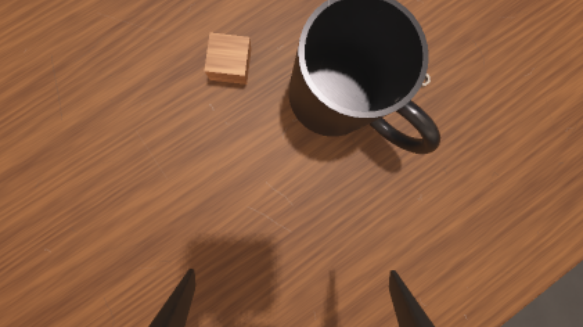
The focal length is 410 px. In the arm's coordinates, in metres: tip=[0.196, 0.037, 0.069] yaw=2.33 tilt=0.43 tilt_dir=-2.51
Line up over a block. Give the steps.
Block: at (228, 58)
Spot straight below the gripper: (282, 234)
Error right in the image ≈ -0.040 m
Error up in the image ≈ 0.123 m
Image right, in the arm's axes = (cos(yaw), sin(yaw)) = (cos(2.33), sin(2.33)) = (-0.688, 0.725)
Image up, in the arm's axes = (-sin(yaw), cos(yaw)) = (-0.725, -0.688)
Move = error right × image right + error up × image up = -0.040 × (-0.688, 0.725) + 0.123 × (-0.725, -0.688) = (-0.062, -0.114) m
Target = tip + move = (0.196, 0.037) + (-0.062, -0.114) = (0.134, -0.077) m
Length of the move = √((-0.062)² + (-0.114)²) = 0.130 m
Lined up before moving (within 0.02 m)? 0.130 ≥ 0.02, so no
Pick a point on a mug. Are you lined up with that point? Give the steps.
Mug: at (361, 69)
Spot straight below the gripper: (282, 234)
Error right in the image ≈ 0.060 m
Error up in the image ≈ 0.123 m
Image right, in the arm's axes = (cos(yaw), sin(yaw)) = (cos(2.33), sin(2.33)) = (-0.688, 0.725)
Image up, in the arm's axes = (-sin(yaw), cos(yaw)) = (-0.725, -0.688)
Move = error right × image right + error up × image up = 0.060 × (-0.688, 0.725) + 0.123 × (-0.725, -0.688) = (-0.130, -0.041) m
Target = tip + move = (0.196, 0.037) + (-0.130, -0.041) = (0.066, -0.004) m
Length of the move = √((-0.130)² + (-0.041)²) = 0.136 m
Lined up (within 0.02 m)? 0.136 ≥ 0.02, so no
